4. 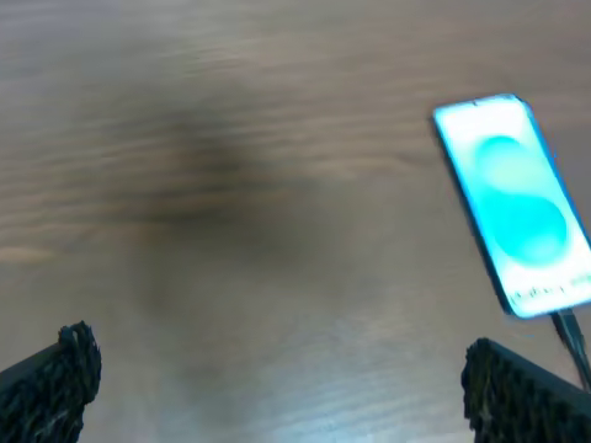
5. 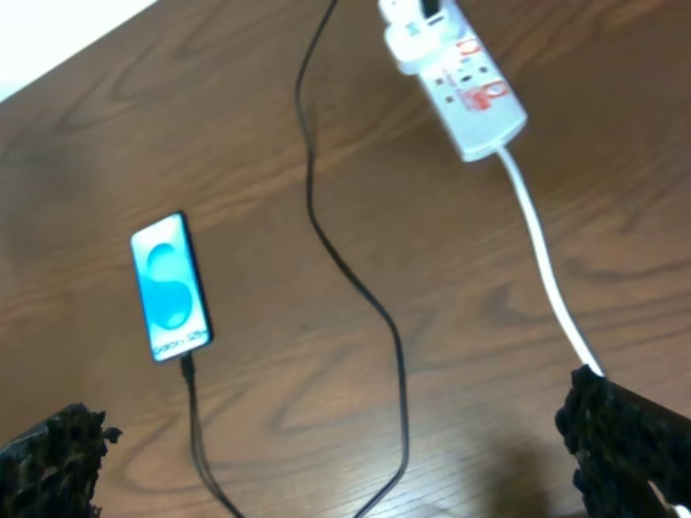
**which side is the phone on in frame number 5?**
left

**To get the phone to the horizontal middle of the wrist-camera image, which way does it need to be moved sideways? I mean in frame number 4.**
left

